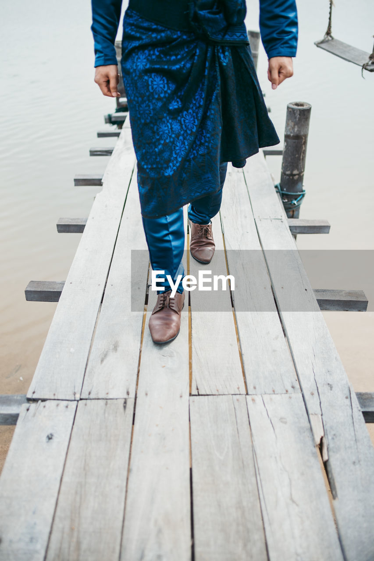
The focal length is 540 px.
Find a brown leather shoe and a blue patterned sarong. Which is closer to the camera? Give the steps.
Brown leather shoe: at (166, 317), depth ≈ 198.0 cm
Blue patterned sarong: at (188, 111), depth ≈ 173.4 cm
Comparison: 173.4 < 198.0
Closer: blue patterned sarong
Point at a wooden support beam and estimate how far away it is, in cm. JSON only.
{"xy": [322, 294], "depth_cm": 230.1}
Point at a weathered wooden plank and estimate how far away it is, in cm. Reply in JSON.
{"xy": [83, 286], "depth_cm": 221.2}
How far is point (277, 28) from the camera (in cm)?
177.1
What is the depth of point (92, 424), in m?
1.65
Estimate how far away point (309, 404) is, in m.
1.70
